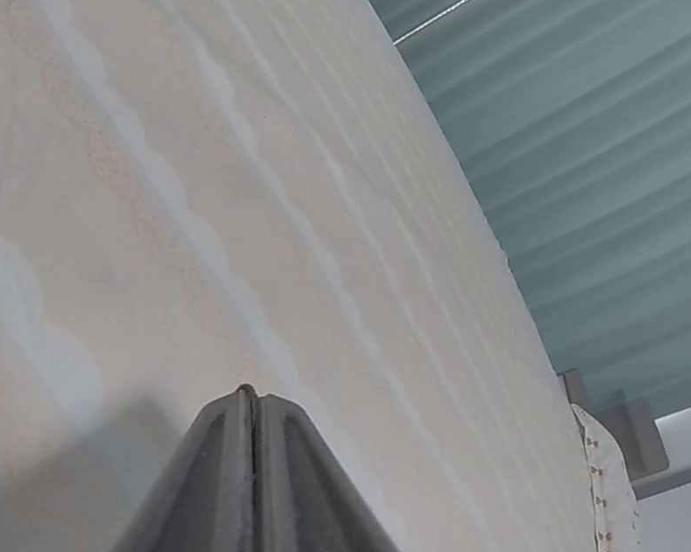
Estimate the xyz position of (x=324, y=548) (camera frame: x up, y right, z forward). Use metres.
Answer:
(-0.039, -0.002, 0.062)

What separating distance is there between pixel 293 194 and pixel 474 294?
418mm

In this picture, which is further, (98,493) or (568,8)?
(568,8)

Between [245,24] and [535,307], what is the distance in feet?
4.951

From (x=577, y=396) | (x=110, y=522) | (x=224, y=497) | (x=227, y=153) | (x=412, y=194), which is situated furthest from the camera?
(x=577, y=396)

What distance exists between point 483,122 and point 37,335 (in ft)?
4.530

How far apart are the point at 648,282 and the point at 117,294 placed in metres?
1.714

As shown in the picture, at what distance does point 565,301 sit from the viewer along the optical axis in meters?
1.543

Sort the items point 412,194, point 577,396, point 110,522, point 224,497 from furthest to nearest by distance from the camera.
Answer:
point 577,396 > point 412,194 > point 110,522 > point 224,497

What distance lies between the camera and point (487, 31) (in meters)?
1.180

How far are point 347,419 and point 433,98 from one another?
1254 millimetres

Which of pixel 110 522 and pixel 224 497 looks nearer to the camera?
pixel 224 497

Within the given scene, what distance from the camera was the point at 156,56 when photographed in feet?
0.587

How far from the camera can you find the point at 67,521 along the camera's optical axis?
3.68 inches

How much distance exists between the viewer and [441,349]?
398 millimetres

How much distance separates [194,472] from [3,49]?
0.137 meters

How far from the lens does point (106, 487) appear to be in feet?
0.348

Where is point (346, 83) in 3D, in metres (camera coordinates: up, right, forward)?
(0.203, 0.006, 0.460)

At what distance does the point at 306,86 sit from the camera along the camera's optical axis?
1.111ft

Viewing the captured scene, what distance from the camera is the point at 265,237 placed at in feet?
0.698

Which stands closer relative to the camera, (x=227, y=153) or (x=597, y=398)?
(x=227, y=153)

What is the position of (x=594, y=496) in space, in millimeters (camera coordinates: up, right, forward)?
(-588, 656, 1121)

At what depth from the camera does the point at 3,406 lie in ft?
0.290
